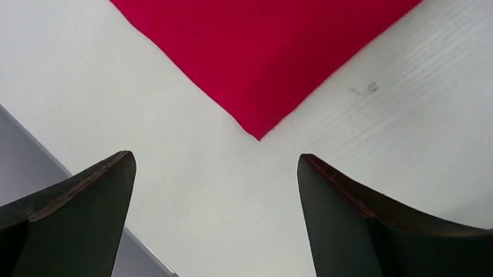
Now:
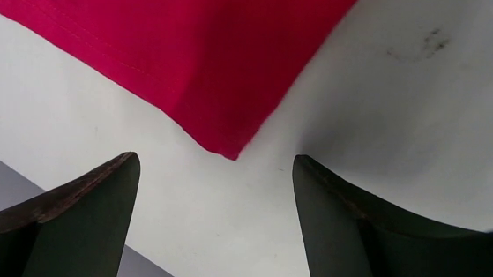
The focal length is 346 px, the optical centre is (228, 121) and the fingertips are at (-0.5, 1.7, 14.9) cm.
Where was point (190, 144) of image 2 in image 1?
[232, 125]
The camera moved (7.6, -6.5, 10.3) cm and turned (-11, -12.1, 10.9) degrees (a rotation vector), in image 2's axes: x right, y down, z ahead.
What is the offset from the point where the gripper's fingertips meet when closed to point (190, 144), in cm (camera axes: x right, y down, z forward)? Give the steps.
Match in image 1: (232, 125)
Lens distortion: small
Corrected for the turn = (232, 125) rotated by (11, 12.1, -10.9) degrees = (301, 49)
Shift in x = 301 - 190 = 111 px
Pixels from centre = 301 - 228 = 73 px
Depth = (focal length * move right - pixels from centre * move ahead) / shift = (346 * 7.6 - 73 * 10.3) / 111 = (2629.6 - 751.9) / 111 = 1877.7 / 111 = 16.9 cm
Right of the camera = (x - centre x) * depth / focal length = (190 - 228) * 16.9 / 346 = -1.9 cm
Down from the camera = (y - centre y) * depth / focal length = (144 - 121) * 16.9 / 346 = 1.1 cm
Offset = (right, down, depth) - fingertips = (-1.9, 1.1, 16.9) - (-0.5, 1.7, 14.9) = (-1.4, -0.6, 2.0) cm
Between the fingers? no
